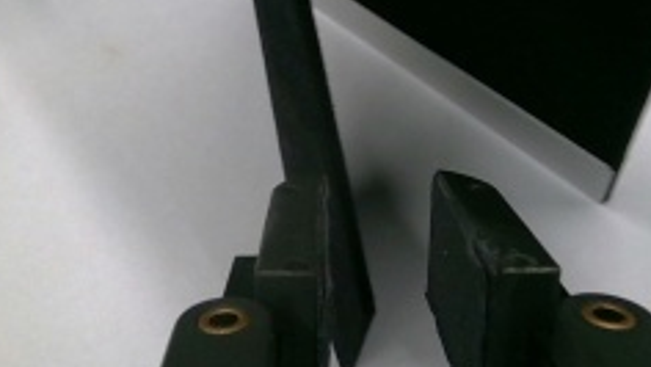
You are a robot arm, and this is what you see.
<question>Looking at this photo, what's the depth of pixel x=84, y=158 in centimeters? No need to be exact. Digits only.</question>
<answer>21</answer>
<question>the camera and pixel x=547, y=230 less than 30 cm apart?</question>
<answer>Yes</answer>
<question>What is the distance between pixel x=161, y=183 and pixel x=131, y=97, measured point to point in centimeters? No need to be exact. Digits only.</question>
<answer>4</answer>
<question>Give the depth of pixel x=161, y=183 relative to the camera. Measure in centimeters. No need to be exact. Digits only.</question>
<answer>20</answer>
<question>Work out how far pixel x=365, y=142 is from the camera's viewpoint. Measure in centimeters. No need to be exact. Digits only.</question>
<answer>20</answer>
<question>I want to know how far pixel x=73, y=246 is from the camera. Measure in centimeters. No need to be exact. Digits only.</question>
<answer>19</answer>
